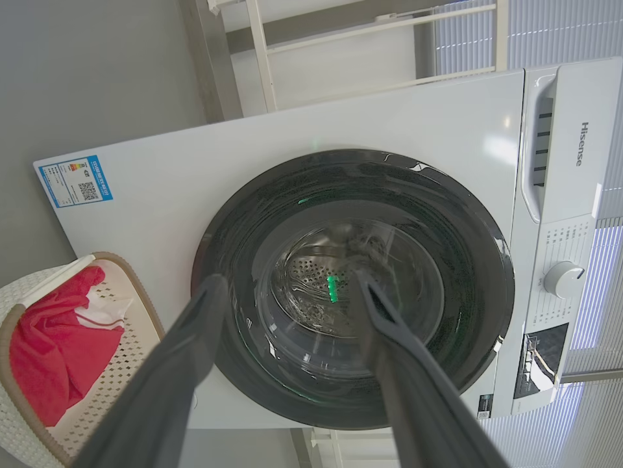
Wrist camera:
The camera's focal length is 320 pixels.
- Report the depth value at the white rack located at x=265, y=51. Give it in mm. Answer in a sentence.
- Seen from the camera, the white rack located at x=265, y=51 lies at a depth of 875 millimeters.
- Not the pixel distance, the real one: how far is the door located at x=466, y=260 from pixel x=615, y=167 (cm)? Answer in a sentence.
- A string stretched from the door located at x=466, y=260 to pixel x=615, y=167 would measure 116.0 centimeters.
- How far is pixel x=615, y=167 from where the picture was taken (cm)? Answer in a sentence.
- The distance from the camera to pixel x=615, y=167 is 113.7 centimeters.
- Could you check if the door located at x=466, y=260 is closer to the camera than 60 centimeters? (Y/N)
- Y
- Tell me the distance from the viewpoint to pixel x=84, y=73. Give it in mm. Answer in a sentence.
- Pixel x=84, y=73 is at a depth of 565 millimeters.
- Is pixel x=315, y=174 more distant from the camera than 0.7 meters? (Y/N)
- N
